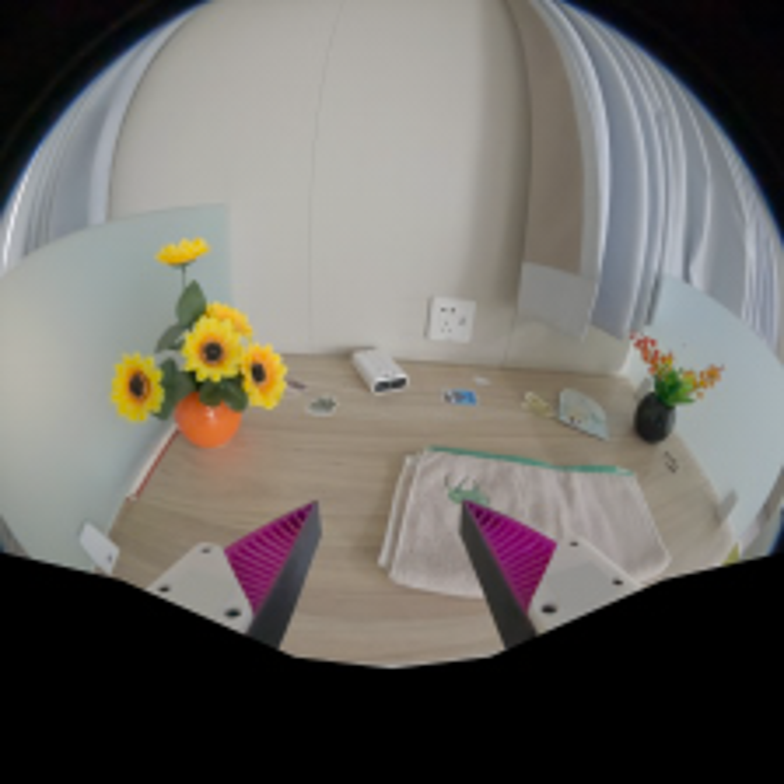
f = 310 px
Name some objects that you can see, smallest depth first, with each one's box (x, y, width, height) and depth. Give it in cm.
- yellow sunflower: [158, 238, 52, 28]; 23.1 cm
- yellow sunflower: [182, 315, 60, 67]; 26.2 cm
- beige towel: [378, 452, 290, 146]; 29.6 cm
- yellow sunflower: [242, 343, 45, 67]; 30.8 cm
- yellow sunflower: [206, 301, 46, 35]; 31.3 cm
- orange vase: [175, 392, 67, 56]; 33.0 cm
- white power bank: [354, 350, 56, 46]; 52.0 cm
- blue sticker: [444, 388, 36, 18]; 53.3 cm
- white wall socket: [427, 298, 49, 45]; 58.5 cm

